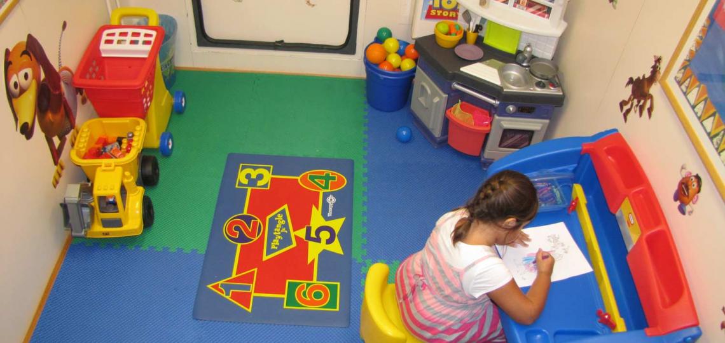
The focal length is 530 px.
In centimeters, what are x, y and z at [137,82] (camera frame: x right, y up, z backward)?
(-119, 47, -281)

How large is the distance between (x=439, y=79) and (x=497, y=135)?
0.48m

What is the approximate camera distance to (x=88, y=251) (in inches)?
109

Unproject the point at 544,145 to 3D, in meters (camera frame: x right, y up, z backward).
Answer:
(0.80, 0.12, -2.35)

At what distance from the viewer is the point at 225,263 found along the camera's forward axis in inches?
108

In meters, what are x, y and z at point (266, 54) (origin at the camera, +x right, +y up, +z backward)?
(-0.72, 0.88, -4.04)

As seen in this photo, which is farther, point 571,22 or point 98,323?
point 571,22

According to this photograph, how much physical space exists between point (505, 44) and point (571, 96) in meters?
0.54

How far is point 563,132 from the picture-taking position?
311 cm

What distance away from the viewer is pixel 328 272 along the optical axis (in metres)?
2.75

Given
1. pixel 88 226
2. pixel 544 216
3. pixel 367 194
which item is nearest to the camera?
pixel 544 216

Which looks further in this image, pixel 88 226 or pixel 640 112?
pixel 88 226

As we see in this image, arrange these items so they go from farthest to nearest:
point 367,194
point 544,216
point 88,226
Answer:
1. point 367,194
2. point 88,226
3. point 544,216

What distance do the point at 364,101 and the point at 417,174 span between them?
0.87 meters

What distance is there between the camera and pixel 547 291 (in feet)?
5.80

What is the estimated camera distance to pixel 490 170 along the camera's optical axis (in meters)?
2.36

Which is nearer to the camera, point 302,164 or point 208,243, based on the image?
point 208,243

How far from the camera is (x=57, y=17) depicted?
9.00 ft

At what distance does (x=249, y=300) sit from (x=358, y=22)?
2186 mm

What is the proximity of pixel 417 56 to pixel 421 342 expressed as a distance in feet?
7.39

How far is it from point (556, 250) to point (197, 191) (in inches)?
80.5

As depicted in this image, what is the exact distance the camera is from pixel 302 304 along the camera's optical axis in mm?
2602

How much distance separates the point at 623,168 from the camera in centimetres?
218
